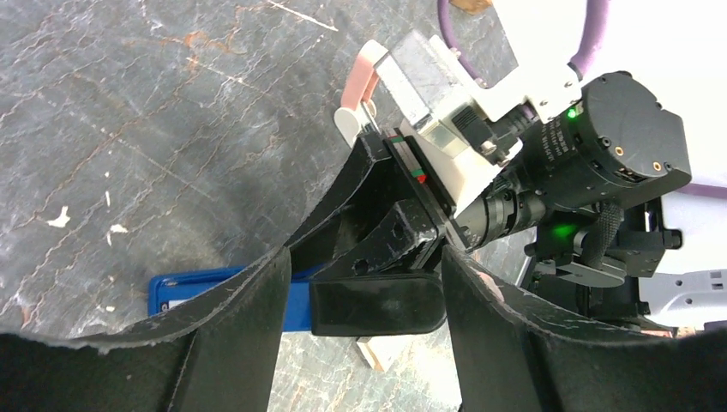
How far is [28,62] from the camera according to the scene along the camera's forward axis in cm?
18.5

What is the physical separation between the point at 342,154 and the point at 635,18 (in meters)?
0.485

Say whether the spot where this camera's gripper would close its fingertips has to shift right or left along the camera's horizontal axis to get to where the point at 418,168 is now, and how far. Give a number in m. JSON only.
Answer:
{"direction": "right", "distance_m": 0.027}

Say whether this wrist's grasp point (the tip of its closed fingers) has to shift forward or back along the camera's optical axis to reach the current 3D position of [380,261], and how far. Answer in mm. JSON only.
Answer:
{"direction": "forward", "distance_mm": 32}

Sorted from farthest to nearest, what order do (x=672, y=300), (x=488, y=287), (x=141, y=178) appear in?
(x=672, y=300) > (x=141, y=178) > (x=488, y=287)

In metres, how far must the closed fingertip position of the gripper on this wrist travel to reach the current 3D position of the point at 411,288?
0.035

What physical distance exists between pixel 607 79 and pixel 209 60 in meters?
0.236

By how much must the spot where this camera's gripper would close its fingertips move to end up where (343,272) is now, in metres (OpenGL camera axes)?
(-0.012, -0.016, -0.045)

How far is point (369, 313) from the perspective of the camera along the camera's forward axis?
17.1 cm

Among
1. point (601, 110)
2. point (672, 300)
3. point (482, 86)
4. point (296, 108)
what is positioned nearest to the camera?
point (482, 86)

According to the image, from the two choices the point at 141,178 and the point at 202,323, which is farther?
the point at 141,178

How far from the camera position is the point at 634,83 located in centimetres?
18.1

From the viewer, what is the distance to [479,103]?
5.12 inches

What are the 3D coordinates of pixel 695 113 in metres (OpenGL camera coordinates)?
(0.476, 0.136, -0.535)

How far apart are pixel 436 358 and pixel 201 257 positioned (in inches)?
9.75

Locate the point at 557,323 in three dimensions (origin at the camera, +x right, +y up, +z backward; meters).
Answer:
(0.037, -0.023, -0.073)

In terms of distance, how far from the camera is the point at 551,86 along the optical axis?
4.82 inches

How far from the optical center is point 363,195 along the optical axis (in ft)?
0.653

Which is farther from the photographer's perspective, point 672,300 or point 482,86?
point 672,300

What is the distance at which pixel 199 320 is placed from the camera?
7.7 centimetres

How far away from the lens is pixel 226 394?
8.1 cm

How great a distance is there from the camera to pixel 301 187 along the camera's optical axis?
28.4 cm

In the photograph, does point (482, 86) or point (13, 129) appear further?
point (13, 129)

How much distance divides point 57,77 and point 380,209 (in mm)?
183

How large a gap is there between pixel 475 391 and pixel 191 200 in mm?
197

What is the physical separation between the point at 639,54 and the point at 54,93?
66.8 centimetres

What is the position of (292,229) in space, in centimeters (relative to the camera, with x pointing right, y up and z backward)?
(-5.7, -1.7, -27.5)
